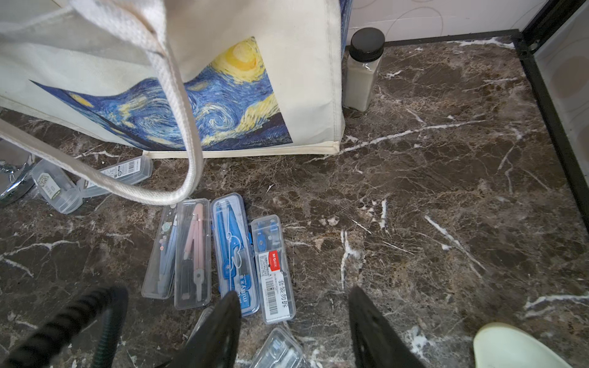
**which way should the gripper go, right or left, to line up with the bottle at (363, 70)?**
Right.

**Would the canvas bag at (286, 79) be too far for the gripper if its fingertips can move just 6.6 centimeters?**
Yep.

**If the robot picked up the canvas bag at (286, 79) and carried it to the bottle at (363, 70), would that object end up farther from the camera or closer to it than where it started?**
Farther.

